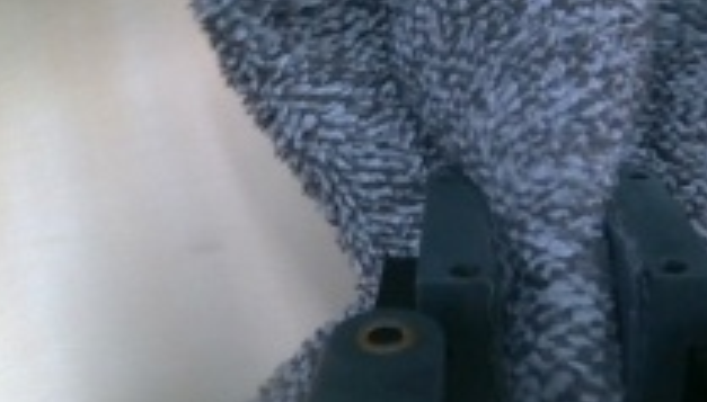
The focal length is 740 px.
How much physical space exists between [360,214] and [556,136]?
0.090ft

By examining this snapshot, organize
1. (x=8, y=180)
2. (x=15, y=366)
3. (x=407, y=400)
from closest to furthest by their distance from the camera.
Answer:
(x=407, y=400)
(x=15, y=366)
(x=8, y=180)

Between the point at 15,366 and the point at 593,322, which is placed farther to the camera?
the point at 15,366

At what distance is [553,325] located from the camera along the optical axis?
81 mm

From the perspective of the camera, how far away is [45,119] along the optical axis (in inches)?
7.88

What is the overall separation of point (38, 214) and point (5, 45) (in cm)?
5.4

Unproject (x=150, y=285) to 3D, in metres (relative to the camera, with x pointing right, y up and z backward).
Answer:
(-0.044, -0.019, -0.174)

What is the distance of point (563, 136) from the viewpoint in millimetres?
89

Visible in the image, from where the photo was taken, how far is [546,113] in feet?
0.294

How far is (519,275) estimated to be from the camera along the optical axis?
0.085 meters

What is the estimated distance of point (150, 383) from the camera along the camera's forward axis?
0.544 feet

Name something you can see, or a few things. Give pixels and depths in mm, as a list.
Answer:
- bunched grey terry cloth [519,25]: 91 mm

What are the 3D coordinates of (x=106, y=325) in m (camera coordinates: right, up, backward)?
(-0.053, -0.027, -0.173)

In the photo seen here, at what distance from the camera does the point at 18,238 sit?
7.41 inches

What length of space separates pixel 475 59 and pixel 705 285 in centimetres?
4.1

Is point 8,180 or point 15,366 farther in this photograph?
point 8,180

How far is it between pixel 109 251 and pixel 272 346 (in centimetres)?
4.7

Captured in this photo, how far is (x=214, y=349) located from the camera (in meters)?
0.164
